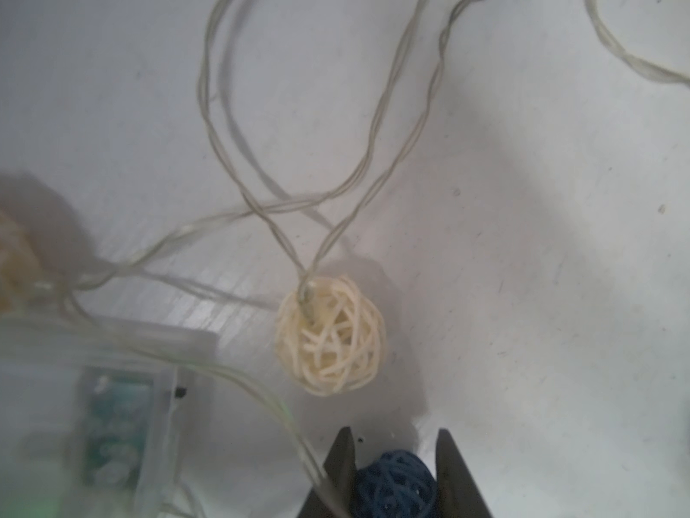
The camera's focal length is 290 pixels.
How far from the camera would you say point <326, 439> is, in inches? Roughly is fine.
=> 4 inches
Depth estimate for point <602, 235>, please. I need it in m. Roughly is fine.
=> 0.11 metres
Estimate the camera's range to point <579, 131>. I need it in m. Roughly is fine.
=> 0.10 metres
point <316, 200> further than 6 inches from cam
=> Nope
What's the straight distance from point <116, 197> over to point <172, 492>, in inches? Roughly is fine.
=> 3 inches
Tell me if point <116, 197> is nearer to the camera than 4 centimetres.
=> Nope
